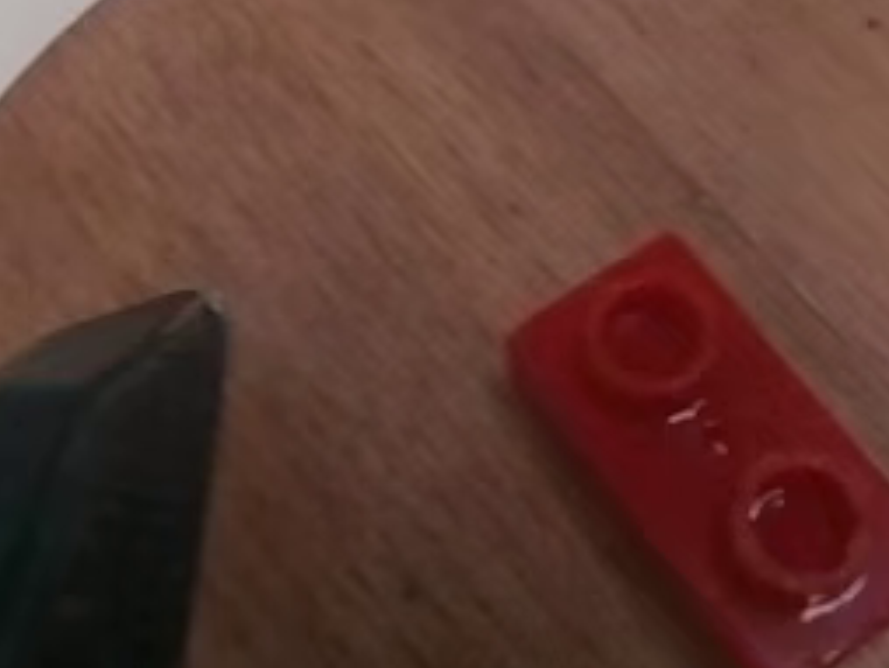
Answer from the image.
the small red brick span across:
0.7 inches
physical length of the small red brick:
1.3 inches
